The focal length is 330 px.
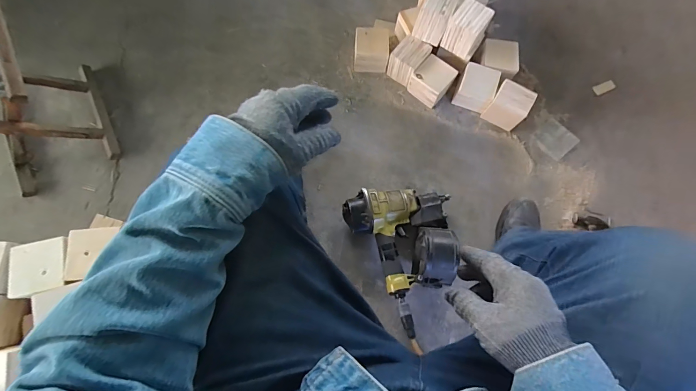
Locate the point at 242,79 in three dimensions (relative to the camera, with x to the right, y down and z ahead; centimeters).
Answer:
(-31.4, -34.8, 99.9)

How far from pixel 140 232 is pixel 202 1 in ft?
4.00

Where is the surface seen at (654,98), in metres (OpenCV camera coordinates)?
(0.870, -0.275, 0.949)

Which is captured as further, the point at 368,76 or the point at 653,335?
the point at 368,76

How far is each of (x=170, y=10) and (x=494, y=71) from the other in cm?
114.0

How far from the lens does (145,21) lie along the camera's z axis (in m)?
1.21

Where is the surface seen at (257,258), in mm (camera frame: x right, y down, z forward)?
(-98, 69, 364)

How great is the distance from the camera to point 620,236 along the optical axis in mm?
407

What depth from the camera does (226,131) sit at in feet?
1.03

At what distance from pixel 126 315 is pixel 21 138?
107.7cm

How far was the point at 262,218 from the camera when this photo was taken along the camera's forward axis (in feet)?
1.26

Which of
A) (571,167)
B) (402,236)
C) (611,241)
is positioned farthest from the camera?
(571,167)

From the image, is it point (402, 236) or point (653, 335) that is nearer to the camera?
point (653, 335)

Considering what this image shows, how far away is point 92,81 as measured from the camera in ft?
3.65

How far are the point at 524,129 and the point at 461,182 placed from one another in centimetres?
26.3

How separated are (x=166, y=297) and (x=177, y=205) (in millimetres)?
77

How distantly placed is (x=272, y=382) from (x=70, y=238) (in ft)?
1.91

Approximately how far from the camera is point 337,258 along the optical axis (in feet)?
2.81

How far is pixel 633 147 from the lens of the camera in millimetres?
918

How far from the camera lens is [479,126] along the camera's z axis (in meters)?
0.96

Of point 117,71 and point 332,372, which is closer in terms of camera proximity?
point 332,372

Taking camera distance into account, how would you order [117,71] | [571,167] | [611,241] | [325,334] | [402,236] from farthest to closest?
[117,71] > [571,167] > [402,236] > [611,241] > [325,334]

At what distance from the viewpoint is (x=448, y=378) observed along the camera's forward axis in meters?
0.35
